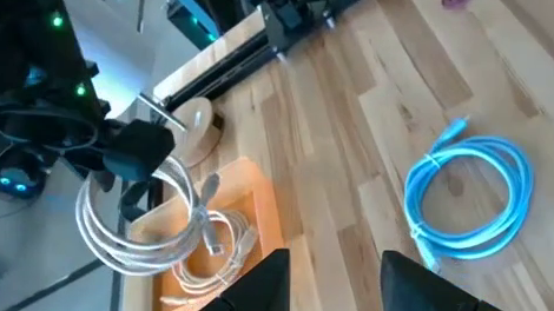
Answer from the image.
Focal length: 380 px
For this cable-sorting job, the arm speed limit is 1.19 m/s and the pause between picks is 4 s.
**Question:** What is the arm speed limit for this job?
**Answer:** 1.19 m/s

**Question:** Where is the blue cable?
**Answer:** On the tabletop

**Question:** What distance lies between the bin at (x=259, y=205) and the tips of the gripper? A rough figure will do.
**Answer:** 409 millimeters.

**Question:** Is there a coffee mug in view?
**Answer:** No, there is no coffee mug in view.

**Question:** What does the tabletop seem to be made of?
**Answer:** It seems to be made of wood.

